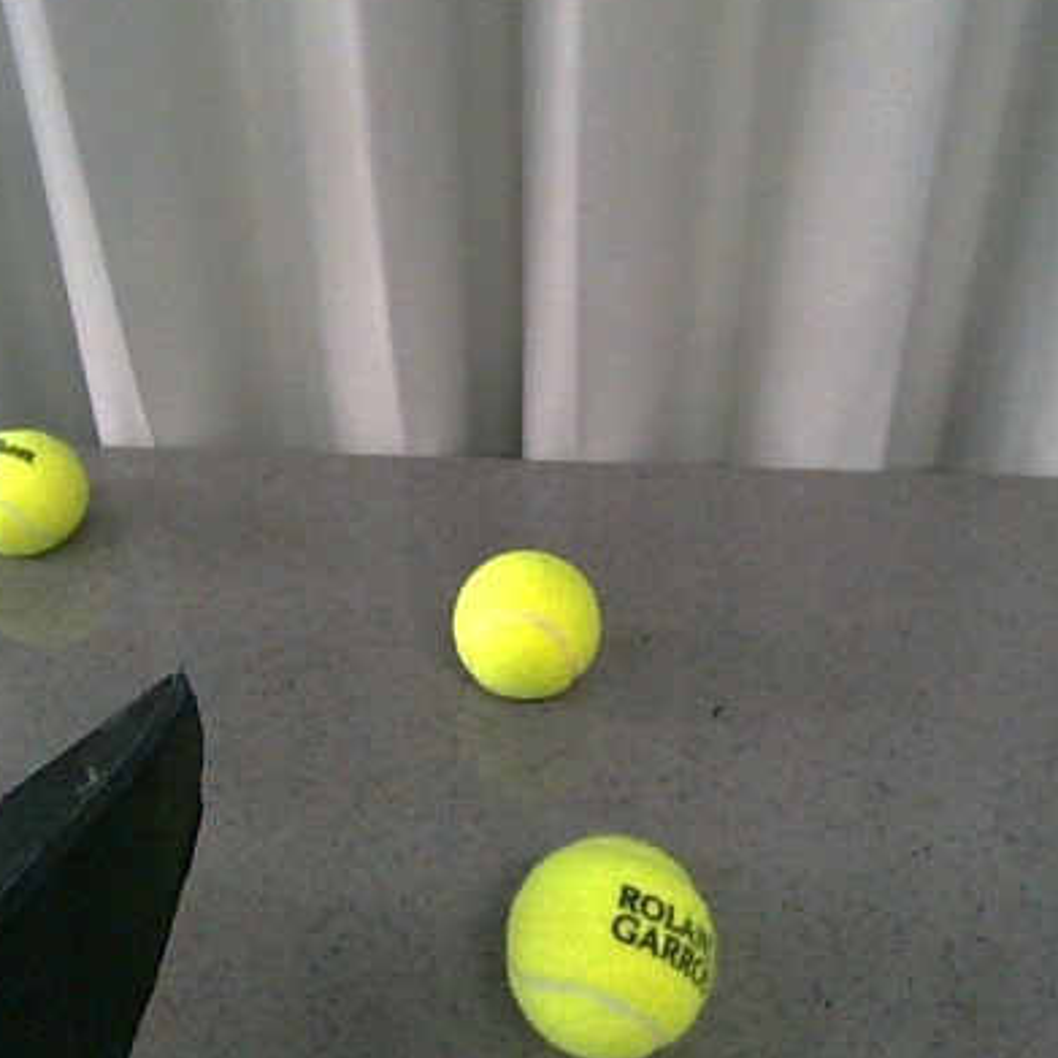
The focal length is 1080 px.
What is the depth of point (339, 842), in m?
0.43
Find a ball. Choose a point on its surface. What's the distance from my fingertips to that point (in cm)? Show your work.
Where the fingertips would meet: pixel (629, 712), depth ≈ 10.0 cm
Ball: pixel (612, 945), depth ≈ 32.9 cm
Ahead = object depth - fingertip depth = 32.9 - 10.0 = 22.9 cm
Right of the fingertips ≈ 1.3 cm
Down from the fingertips ≈ 12.3 cm
Distance = sqrt(ahead^2 + right^2 + down^2) = sqrt(22.9^2 + 1.3^2 + 12.3^2) = 26.0 cm
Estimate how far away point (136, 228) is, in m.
0.64
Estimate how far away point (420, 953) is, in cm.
38.9
